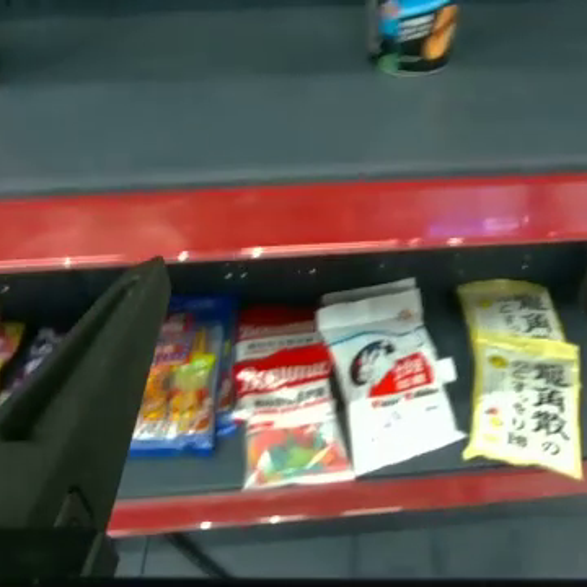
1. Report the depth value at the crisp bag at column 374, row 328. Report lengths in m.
About 0.697 m.
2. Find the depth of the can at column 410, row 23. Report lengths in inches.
About 15.0 in.
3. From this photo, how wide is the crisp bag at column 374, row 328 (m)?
About 0.128 m.
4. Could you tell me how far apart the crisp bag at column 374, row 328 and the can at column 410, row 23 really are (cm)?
About 39.2 cm.
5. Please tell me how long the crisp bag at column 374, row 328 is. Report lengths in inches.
About 8.2 in.
